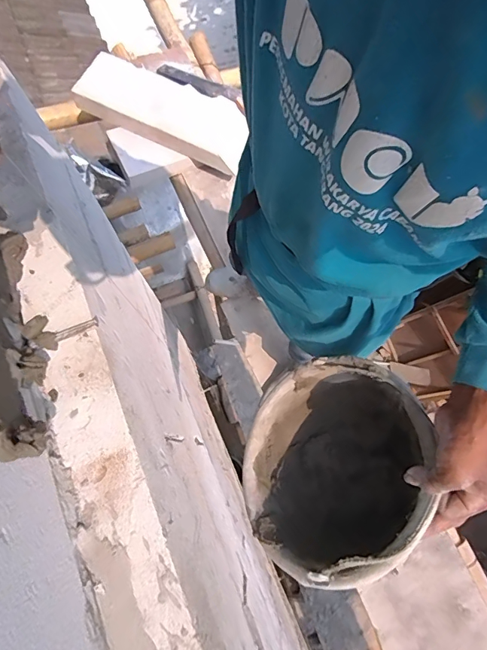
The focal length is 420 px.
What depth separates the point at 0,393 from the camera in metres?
0.39

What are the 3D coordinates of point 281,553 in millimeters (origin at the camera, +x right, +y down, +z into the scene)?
(46, 270, 505)

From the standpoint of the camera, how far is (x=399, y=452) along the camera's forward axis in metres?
0.55

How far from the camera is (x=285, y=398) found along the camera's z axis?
61.2 centimetres

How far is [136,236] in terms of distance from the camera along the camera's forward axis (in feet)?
8.01

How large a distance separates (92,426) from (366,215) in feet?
1.14

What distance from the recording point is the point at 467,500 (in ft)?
1.28

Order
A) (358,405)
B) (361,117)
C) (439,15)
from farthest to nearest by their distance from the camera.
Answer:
(358,405) > (361,117) > (439,15)

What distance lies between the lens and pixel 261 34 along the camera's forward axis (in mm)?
269

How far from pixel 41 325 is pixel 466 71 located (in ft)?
1.49

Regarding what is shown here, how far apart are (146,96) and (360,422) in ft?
4.15

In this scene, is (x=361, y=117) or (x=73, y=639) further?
(x=73, y=639)

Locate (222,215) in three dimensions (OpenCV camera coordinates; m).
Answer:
(-0.071, -0.373, 1.431)

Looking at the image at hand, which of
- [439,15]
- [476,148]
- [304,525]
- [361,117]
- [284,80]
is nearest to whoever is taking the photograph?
[439,15]

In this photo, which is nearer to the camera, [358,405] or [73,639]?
[73,639]

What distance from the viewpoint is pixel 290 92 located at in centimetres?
27.2

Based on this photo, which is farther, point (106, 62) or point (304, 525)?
point (106, 62)

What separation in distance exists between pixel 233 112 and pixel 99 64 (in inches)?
17.85

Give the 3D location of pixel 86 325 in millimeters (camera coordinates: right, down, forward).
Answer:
(-176, 1, 478)

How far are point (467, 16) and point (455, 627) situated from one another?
1.45 metres

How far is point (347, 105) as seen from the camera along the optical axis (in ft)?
0.76

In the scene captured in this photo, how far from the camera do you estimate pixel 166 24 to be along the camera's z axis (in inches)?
64.06

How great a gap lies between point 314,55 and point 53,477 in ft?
1.39
